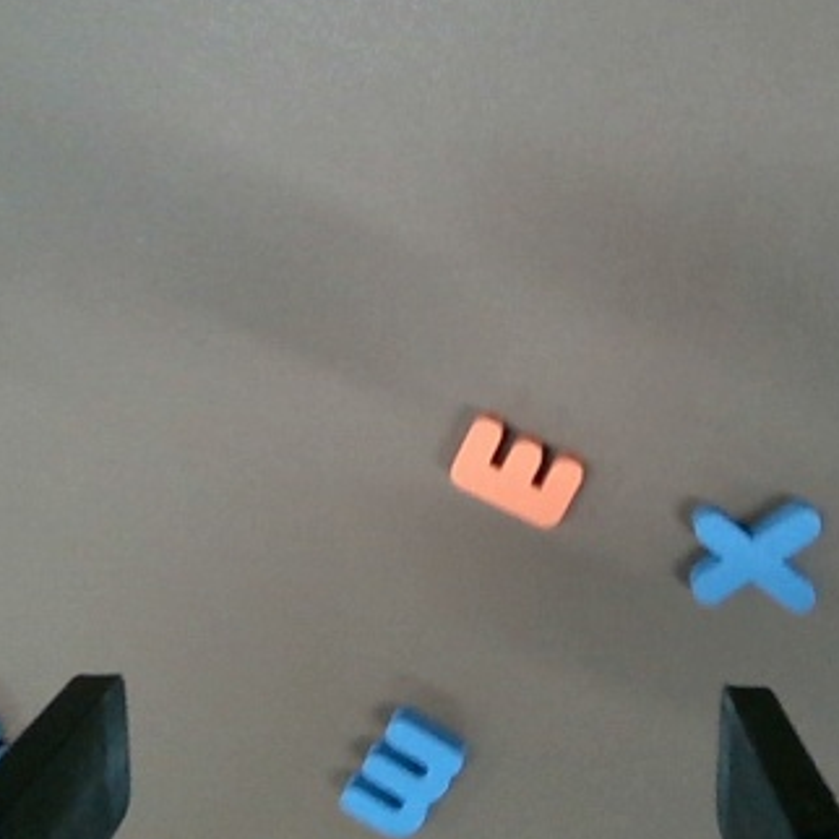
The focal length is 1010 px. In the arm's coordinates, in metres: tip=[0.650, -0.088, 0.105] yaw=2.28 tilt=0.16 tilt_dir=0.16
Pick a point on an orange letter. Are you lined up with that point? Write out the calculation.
Orange letter: pixel (488, 470)
Spot straight below the gripper: (482, 495)
Gap right in the image ~ 0.001 m
Gap up in the image ~ 0.007 m
Image right, in the arm's axes = (cos(yaw), sin(yaw)) = (cos(2.28), sin(2.28)) = (-0.651, 0.759)
Image up, in the arm's axes = (-sin(yaw), cos(yaw)) = (-0.759, -0.651)
Move = gap right * image right + gap up * image up = 0.001 * (-0.651, 0.759) + 0.007 * (-0.759, -0.651) = (-0.006, -0.004) m
New position = tip + move = (0.650, -0.088) + (-0.006, -0.004) = (0.644, -0.092) m
Distance to move = sqrt((-0.006)**2 + (-0.004)**2) = 0.007 m
Lined up (within 0.02 m)? 0.007 < 0.02, so yes
